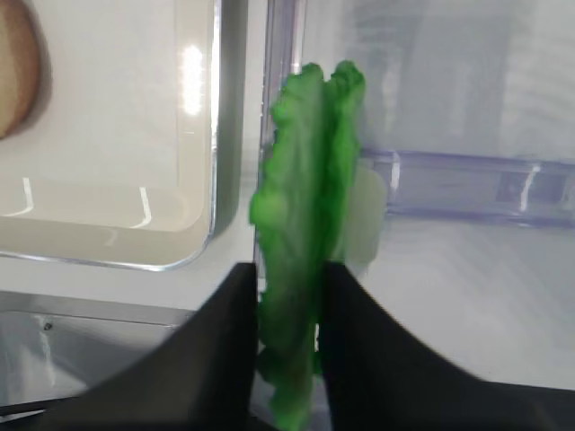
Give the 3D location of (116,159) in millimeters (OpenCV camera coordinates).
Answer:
(-89, -22, 225)

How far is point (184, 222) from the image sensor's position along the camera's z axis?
23.3 centimetres

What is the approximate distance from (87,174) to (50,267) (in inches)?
2.43

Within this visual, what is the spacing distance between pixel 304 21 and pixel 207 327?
0.161 m

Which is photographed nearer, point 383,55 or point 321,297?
point 321,297

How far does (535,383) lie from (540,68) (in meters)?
0.177

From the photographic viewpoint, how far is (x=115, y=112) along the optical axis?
21.8 centimetres

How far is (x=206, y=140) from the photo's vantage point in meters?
0.219

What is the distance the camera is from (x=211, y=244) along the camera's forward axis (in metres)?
0.239

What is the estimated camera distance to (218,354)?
75mm

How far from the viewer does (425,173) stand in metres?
0.220

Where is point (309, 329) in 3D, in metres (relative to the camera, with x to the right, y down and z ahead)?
(0.005, 0.034, 0.116)

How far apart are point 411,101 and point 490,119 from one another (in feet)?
0.127

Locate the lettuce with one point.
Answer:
[310,179]

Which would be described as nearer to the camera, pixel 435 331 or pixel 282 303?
pixel 282 303

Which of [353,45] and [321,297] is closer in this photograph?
[321,297]

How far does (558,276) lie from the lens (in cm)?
23.3

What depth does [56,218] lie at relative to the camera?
237 millimetres
